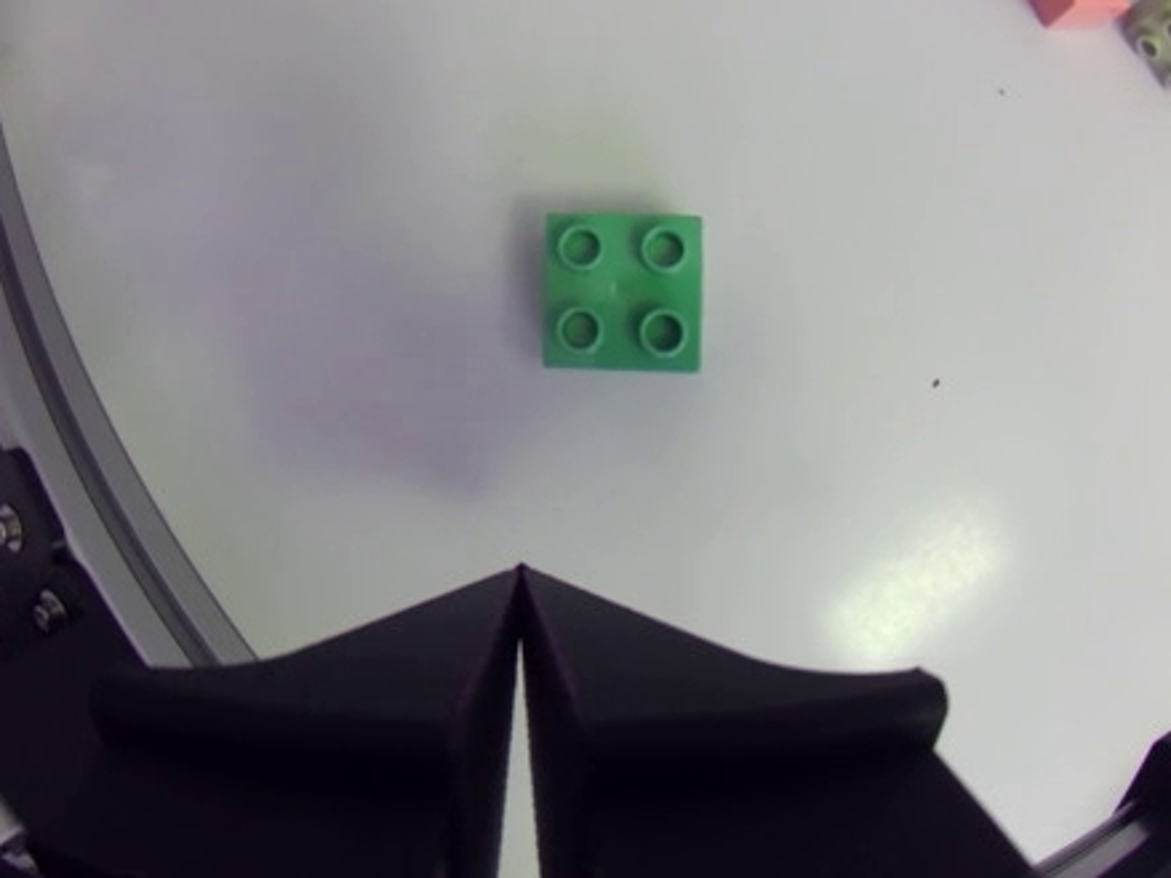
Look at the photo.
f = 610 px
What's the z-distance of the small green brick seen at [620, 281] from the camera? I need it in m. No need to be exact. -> 0.12 m
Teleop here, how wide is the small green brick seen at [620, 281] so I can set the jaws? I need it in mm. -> 31 mm
